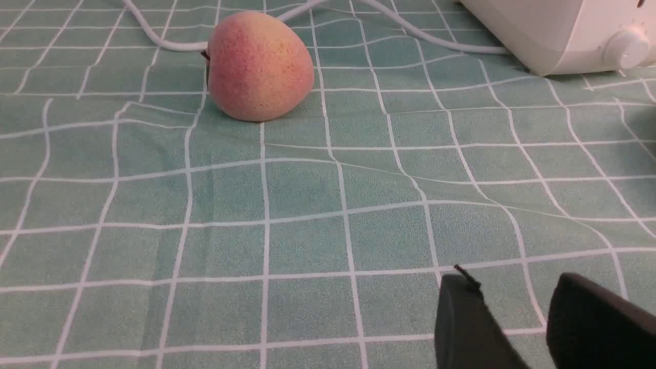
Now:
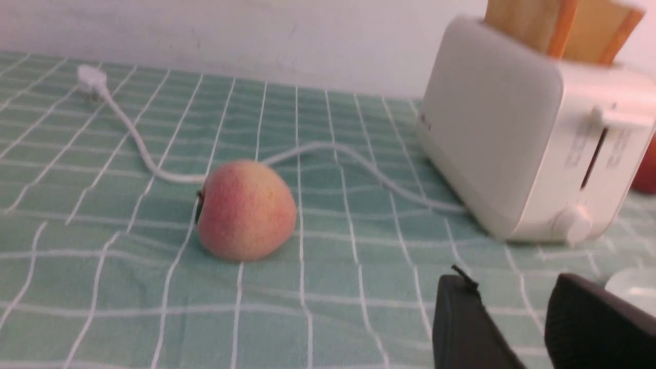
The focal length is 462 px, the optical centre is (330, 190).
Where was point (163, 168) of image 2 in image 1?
[167, 38]
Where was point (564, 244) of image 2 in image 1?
[614, 72]
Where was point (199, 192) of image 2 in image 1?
[203, 52]
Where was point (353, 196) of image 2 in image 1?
[376, 47]
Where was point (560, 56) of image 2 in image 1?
out of view
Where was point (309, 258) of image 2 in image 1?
[333, 112]
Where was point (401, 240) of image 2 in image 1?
[431, 87]
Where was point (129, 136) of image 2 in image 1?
[127, 10]
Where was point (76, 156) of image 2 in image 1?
[74, 35]
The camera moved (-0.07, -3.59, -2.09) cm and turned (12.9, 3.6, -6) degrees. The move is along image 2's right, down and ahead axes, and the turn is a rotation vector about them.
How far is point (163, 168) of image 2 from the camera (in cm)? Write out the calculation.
In image 1: (167, 38)
Lens distortion: small
Corrected for the turn = (167, 38) rotated by (-12.9, -3.6, 6) degrees = (154, 128)
Shift in y = 128 - 168 = -40 px
Pixels from centre = 128 - 190 = -62 px
Depth = (focal length * move down - pixels from centre * move ahead) / shift = (462 * (-3.59) - (-62) * (-2.09)) / (-40) = (-1658.58 - 129.58) / (-40) = -1788.16 / (-40) = 44.7 cm
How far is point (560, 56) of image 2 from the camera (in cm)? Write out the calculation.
In image 1: out of view, so can't triangulate
Depth by eye ≈ 40.5 cm
